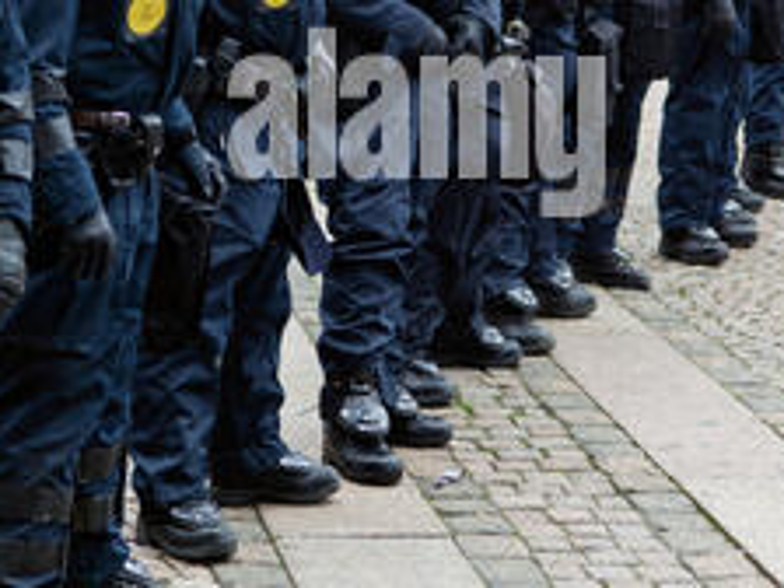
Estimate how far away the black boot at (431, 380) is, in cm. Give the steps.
Opposite edges: (410, 358), (447, 407)
Real span ≈ 18.7 cm
Apparent span = √((447 − 410)² + (407 − 358)²) = 61 px
Focal length ≈ 2550 px
Depth = focal length × real span / apparent span = 2550 × 18.7 / 61 = 781.7 cm
